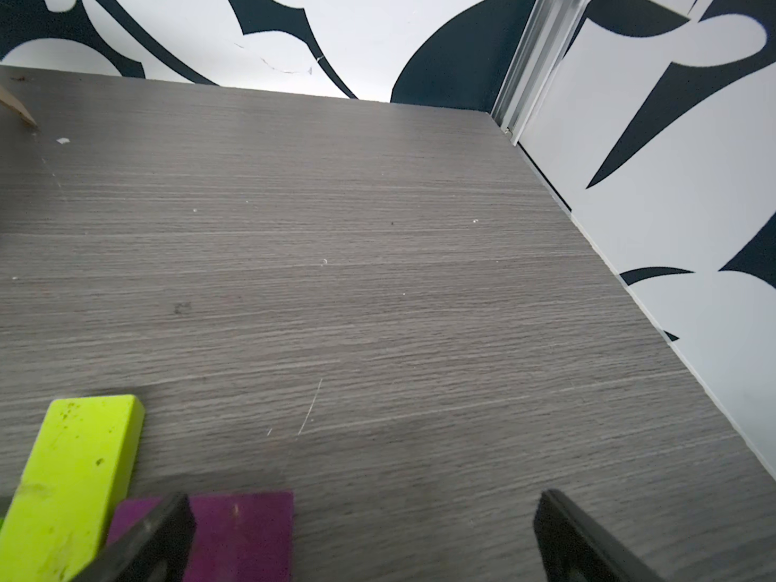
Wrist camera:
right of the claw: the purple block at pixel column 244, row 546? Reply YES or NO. NO
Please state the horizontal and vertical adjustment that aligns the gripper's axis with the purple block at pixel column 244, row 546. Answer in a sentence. The sideways and vertical offset from the gripper's axis to the purple block at pixel column 244, row 546 is 44 mm left and 35 mm down.
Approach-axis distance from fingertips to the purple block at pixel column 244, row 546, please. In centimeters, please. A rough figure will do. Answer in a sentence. Ignoring sideways offset, the purple block at pixel column 244, row 546 is ahead of the fingertips along the approach axis by 1 centimeter.
